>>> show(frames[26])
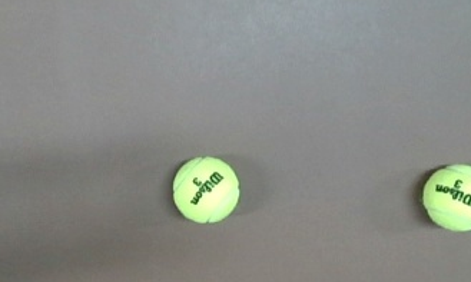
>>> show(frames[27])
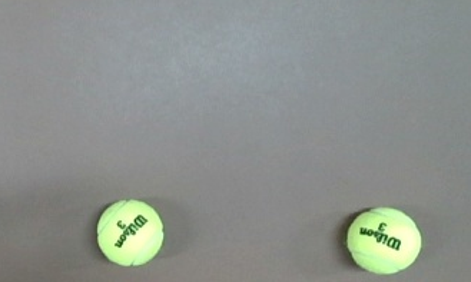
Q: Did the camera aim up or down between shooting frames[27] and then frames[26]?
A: down
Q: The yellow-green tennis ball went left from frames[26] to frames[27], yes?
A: yes
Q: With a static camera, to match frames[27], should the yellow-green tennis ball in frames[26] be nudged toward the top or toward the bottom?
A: toward the bottom
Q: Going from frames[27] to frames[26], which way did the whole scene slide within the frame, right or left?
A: right
